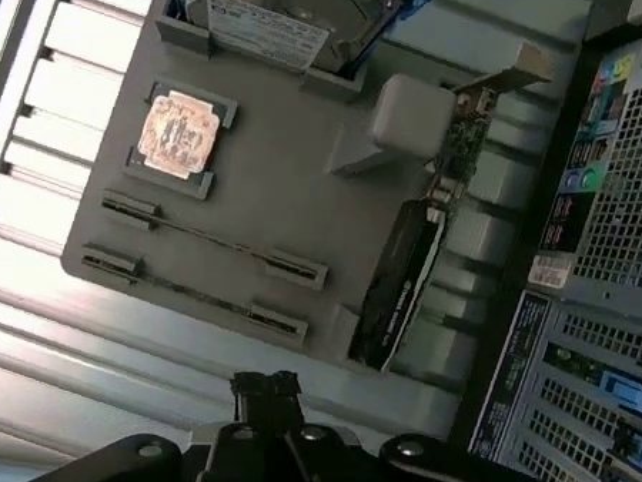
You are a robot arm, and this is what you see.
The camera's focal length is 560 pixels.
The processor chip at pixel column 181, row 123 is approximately 44 millimeters in width.
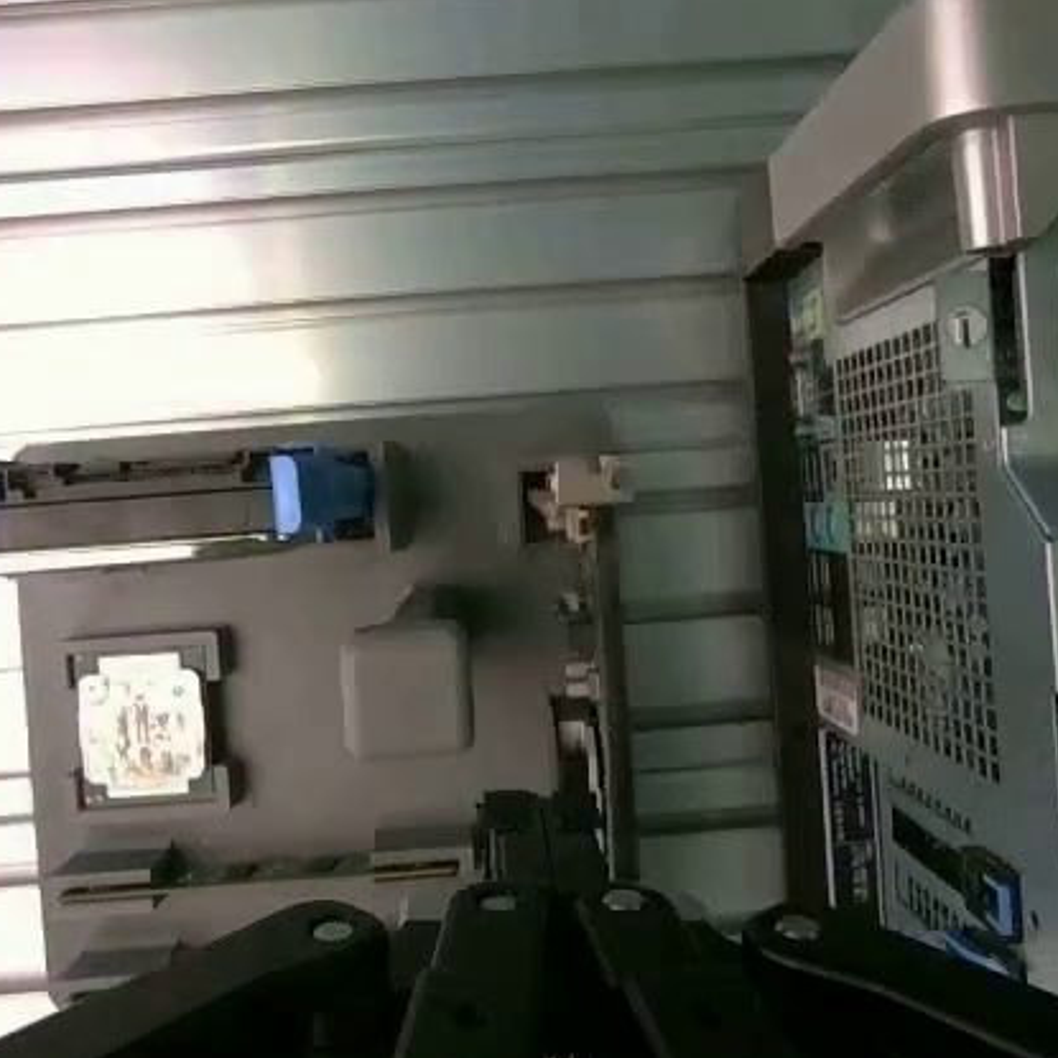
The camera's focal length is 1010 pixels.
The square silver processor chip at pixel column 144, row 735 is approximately 43 millimeters in width.
